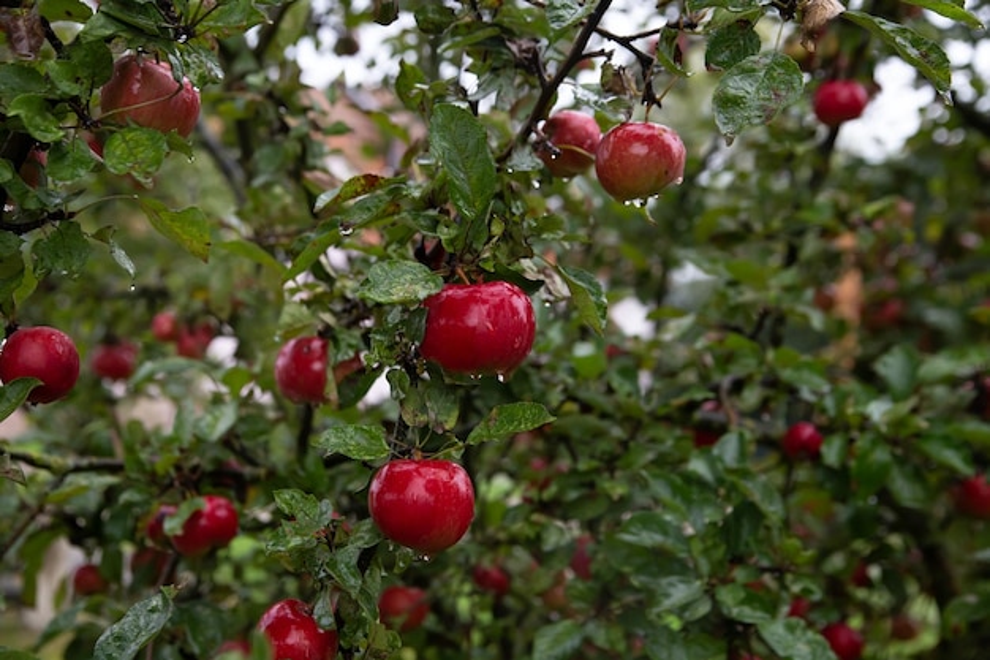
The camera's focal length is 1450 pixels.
1. Which thing is bigger actually, the green leaf at pixel 464,160 or the cluster of apples at pixel 614,154?
(1) the green leaf (2) the cluster of apples
(2)
2. Could a parallel gripper set to 4.3cm close around the ripe red apple at pixel 478,328?
(1) No (2) Yes
(1)
3. If you stretched a string from the cluster of apples at pixel 614,154 straight to the green leaf at pixel 464,160, how long would it be?
(1) 11.5cm (2) 6.6cm
(1)
